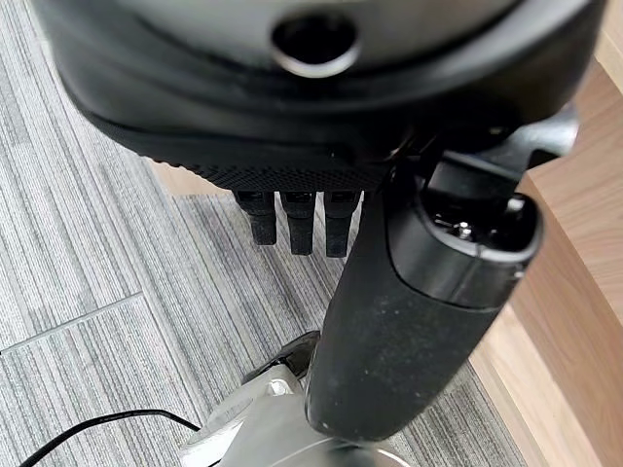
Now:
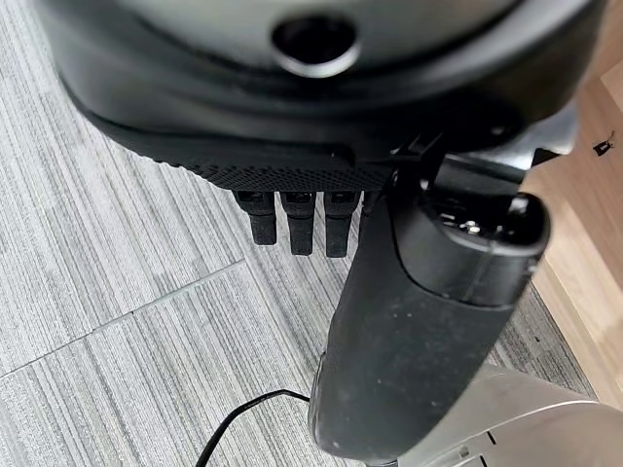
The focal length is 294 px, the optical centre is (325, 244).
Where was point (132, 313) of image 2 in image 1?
[1, 354]
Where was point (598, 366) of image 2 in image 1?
[506, 400]
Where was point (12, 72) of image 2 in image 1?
out of view
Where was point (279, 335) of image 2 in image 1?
[178, 378]
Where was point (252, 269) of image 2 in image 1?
[150, 302]
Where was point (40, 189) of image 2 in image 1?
out of view
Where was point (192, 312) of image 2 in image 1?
[72, 353]
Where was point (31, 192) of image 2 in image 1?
out of view
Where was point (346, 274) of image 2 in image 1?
[257, 308]
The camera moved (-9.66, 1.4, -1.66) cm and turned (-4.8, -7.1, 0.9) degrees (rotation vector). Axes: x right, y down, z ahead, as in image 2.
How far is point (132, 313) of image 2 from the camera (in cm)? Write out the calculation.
Match in image 1: (1, 354)
Lens distortion: too large to triangulate
Estimated depth ≈ 55.8 cm
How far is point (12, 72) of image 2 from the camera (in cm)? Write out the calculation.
Match in image 1: out of view, so can't triangulate
Estimated depth ≈ 60.2 cm
